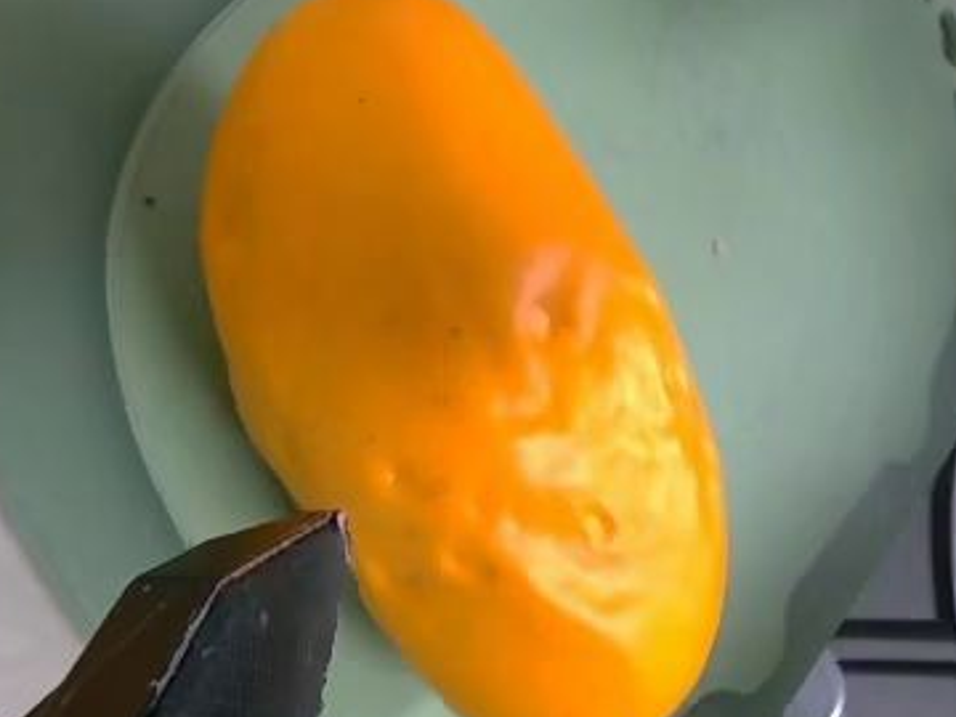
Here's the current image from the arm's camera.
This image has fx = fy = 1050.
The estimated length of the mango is 0.102 m.
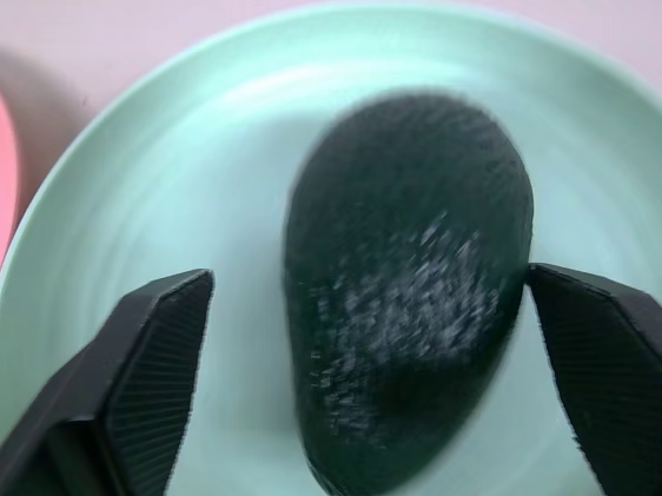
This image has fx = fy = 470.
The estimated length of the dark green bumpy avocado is 0.083 m.
